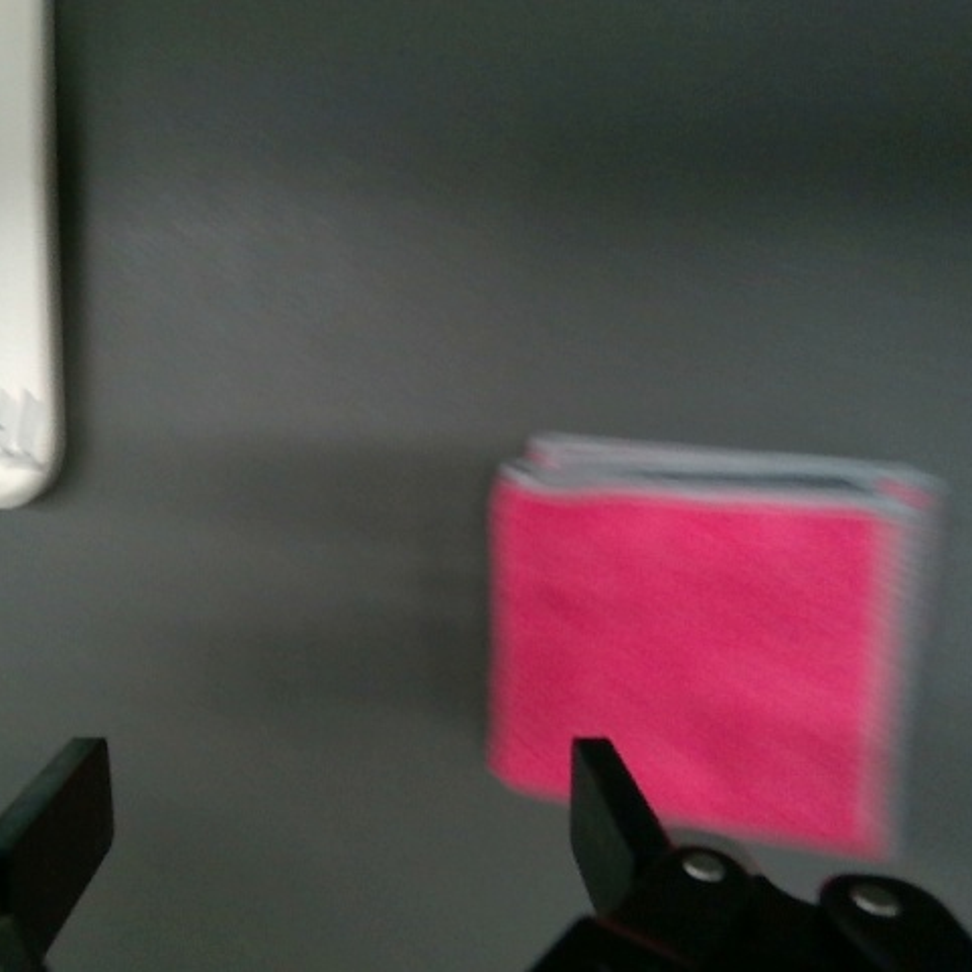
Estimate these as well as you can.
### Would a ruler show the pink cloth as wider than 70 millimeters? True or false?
true

